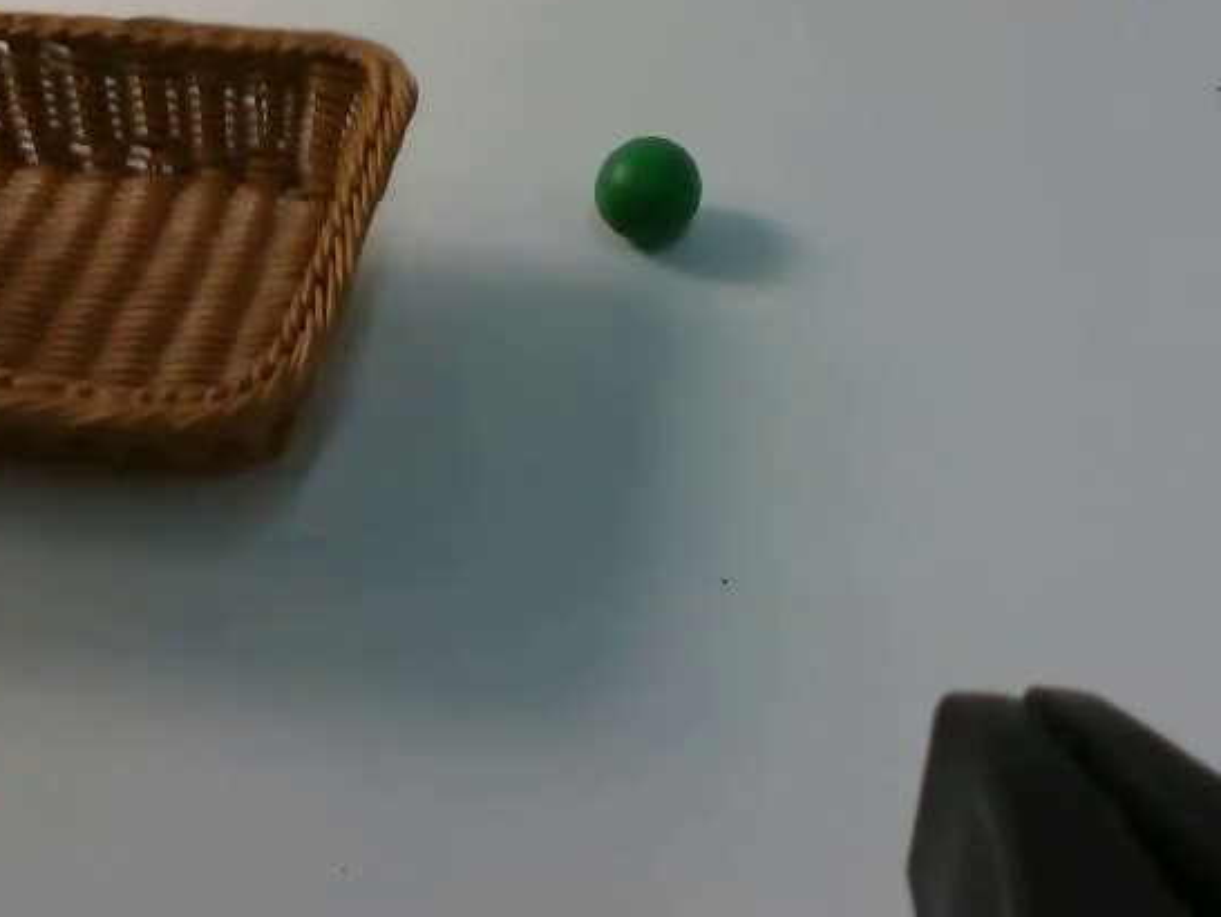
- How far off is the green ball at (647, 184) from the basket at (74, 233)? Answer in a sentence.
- They're about 24.1 centimetres apart.
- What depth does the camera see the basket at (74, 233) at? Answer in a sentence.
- It's about 57.8 centimetres away.
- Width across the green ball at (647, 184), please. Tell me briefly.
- Roughly 4.2 centimetres.
